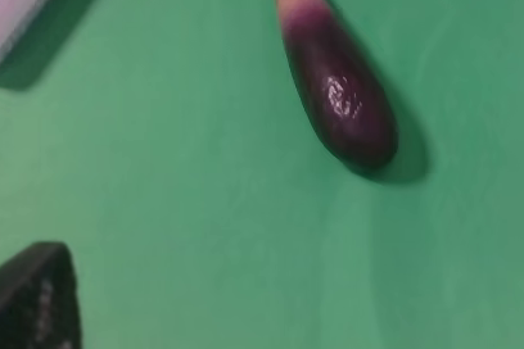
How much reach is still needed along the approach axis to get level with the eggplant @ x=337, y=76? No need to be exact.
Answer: 27 cm
